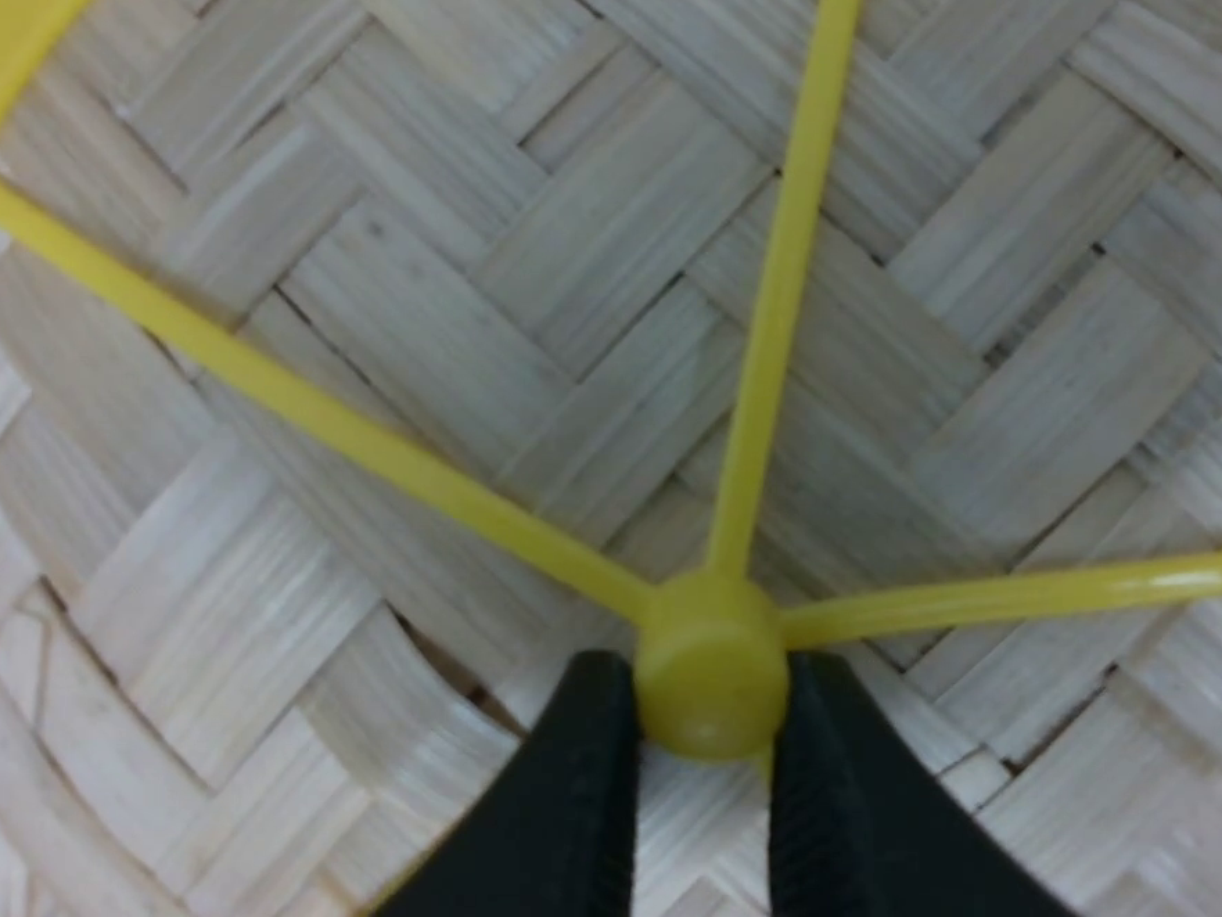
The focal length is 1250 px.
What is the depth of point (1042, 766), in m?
0.113
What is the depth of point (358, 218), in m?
0.120
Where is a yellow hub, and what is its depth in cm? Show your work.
Pixel: (714, 679)
Edges: (712, 572), (712, 759)
Span in the image = 759 − 572 = 187 px
Real span ≈ 1.7 cm
Distance from the camera = focal length × real span / span in the image = 1250 × 1.7 / 187 = 11.4 cm
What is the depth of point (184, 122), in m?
0.120
